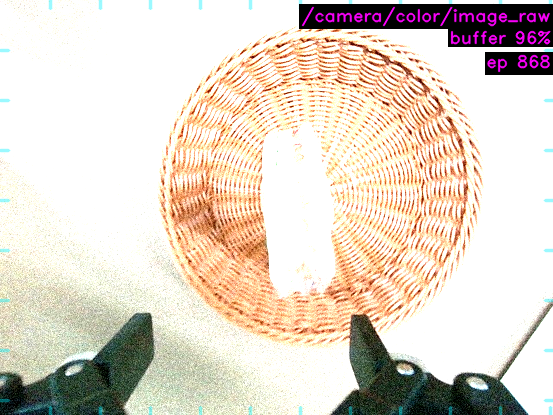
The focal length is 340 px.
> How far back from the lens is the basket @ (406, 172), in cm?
32.9
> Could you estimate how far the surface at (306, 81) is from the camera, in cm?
32.4
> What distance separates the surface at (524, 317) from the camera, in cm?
36.5
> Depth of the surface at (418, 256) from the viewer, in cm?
32.9
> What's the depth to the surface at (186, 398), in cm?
40.4
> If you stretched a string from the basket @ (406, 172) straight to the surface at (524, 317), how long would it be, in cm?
21.5
